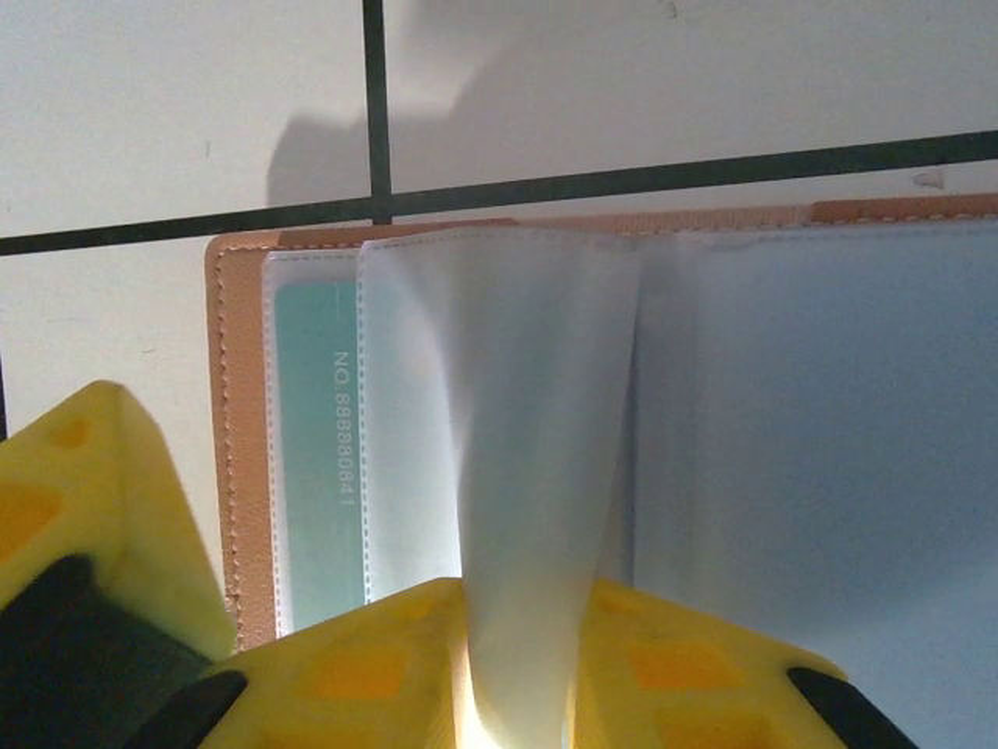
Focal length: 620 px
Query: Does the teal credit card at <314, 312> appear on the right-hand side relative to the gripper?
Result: no
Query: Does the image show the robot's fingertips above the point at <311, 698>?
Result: yes
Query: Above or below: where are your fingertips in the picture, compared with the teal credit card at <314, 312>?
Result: below
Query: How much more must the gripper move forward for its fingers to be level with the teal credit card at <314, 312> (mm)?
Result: about 39 mm
